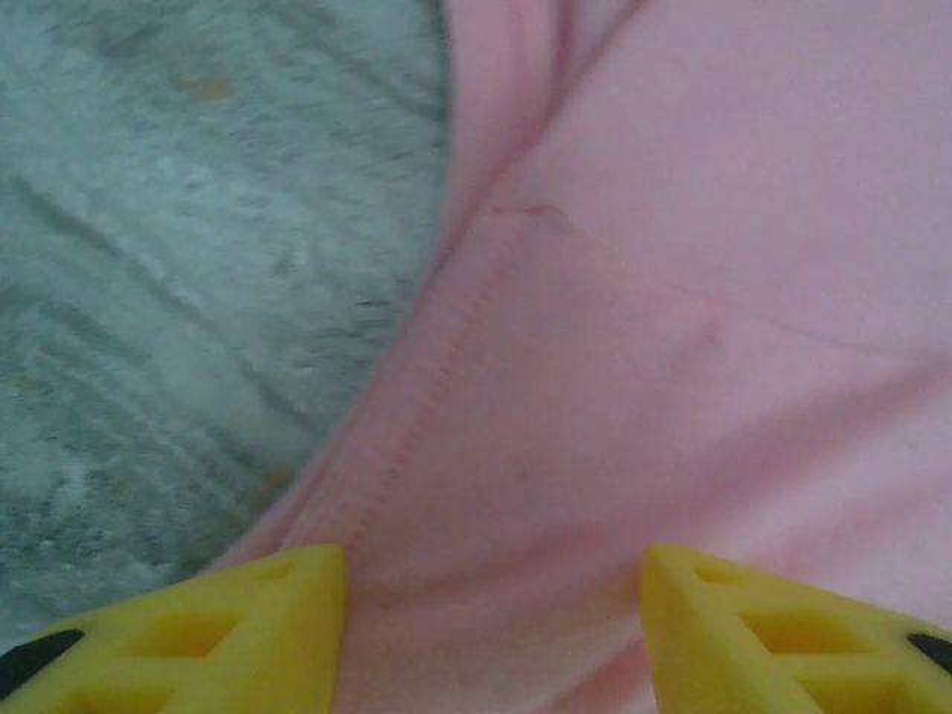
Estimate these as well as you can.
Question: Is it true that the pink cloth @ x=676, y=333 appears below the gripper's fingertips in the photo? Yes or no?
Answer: No.

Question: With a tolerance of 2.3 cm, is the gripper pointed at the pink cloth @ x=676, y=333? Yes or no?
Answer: No

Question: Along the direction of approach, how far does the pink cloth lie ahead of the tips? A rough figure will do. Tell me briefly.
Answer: 4 cm.

